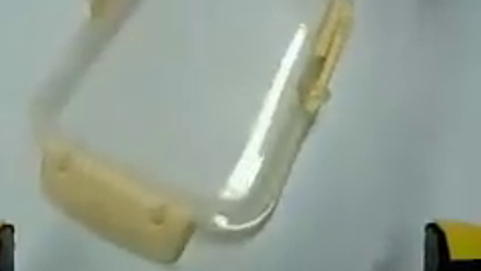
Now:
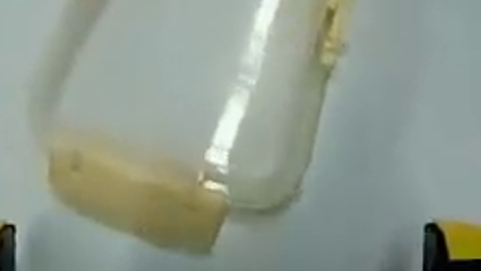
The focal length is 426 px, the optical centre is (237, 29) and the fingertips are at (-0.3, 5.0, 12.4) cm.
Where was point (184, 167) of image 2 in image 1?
[162, 183]
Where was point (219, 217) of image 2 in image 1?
[185, 234]
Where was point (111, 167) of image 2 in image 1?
[99, 175]
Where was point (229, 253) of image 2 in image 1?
[197, 268]
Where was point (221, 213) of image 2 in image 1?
[188, 230]
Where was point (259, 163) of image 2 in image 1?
[233, 188]
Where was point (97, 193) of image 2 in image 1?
[84, 197]
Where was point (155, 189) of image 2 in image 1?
[131, 202]
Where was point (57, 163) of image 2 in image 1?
[47, 166]
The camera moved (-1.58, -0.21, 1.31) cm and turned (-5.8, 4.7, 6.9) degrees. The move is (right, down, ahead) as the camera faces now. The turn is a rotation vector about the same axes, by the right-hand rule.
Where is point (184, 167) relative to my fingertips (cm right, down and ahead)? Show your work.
In image 1: (162, 183)
Lens distortion: noticeable, but triangulation still works here
Without the rotation = (162, 183) rotated by (5.8, -4.7, -6.9) degrees = (145, 148)
Parallax in x = 145 - 184 = -39 px
Pixels from centre = 145 - 237 = -92 px
Depth = (focal length * move right - pixels from centre * move ahead) / parallax = (426 * (-1.58) - (-92) * 1.31) / (-39) = (-673.08 - (-120.52)) / (-39) = -552.56 / (-39) = 14.2 cm
Right of the camera: about -1.9 cm
Down from the camera: about 4.8 cm
Offset = (right, down, depth) - fingertips = (-1.9, 4.8, 14.2) - (-0.3, 5.0, 12.4) = (-1.6, -0.2, 1.8) cm
Between the fingers? no
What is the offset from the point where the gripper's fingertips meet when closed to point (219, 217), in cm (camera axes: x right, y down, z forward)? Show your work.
In image 1: (185, 234)
Lens distortion: noticeable, but triangulation still works here
Without the rotation = (185, 234) rotated by (5.8, -4.7, -6.9) degrees = (174, 192)
Parallax in x = 174 - 219 = -45 px
Pixels from centre = 174 - 237 = -63 px
Depth = (focal length * move right - pixels from centre * move ahead) / parallax = (426 * (-1.58) - (-63) * 1.31) / (-45) = (-673.08 - (-82.53)) / (-45) = -590.55 / (-45) = 13.1 cm
Right of the camera: about -0.6 cm
Down from the camera: about 6.2 cm
Offset = (right, down, depth) - fingertips = (-0.6, 6.2, 13.1) - (-0.3, 5.0, 12.4) = (-0.3, 1.2, 0.7) cm
Between the fingers? maybe
